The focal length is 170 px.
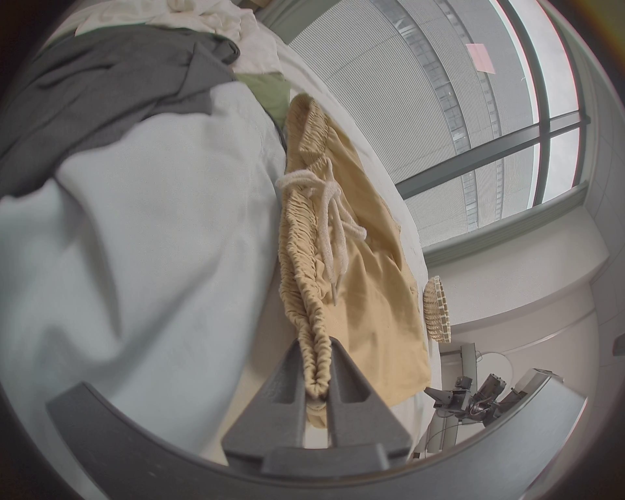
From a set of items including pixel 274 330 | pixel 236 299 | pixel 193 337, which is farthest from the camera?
pixel 274 330

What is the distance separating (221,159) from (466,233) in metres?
2.14

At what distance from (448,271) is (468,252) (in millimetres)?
329

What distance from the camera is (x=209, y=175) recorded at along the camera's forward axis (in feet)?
0.23

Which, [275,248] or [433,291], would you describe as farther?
[433,291]

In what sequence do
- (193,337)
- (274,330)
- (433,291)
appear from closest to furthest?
(193,337) → (274,330) → (433,291)

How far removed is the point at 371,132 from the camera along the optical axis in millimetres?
1001

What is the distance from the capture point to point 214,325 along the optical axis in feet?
0.22

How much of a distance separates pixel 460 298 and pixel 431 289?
1.54 m

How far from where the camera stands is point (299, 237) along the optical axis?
4.19 inches

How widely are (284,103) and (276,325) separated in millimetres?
250

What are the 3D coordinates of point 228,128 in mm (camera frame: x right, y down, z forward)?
(-50, -73, 80)

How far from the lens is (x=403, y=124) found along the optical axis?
2.992 ft

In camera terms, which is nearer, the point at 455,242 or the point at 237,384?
the point at 237,384

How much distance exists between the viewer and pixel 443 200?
123.1 cm

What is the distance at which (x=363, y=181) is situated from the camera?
18.7cm

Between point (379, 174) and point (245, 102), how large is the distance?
696mm

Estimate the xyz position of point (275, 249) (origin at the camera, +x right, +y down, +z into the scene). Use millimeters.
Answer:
(-27, 0, 119)

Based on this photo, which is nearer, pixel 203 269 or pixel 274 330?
pixel 203 269

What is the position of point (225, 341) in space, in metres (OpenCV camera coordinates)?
(-0.041, 0.043, 0.068)

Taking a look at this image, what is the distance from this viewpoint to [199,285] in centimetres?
6.5

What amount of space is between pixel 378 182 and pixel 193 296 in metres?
0.61

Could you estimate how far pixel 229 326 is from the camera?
73mm
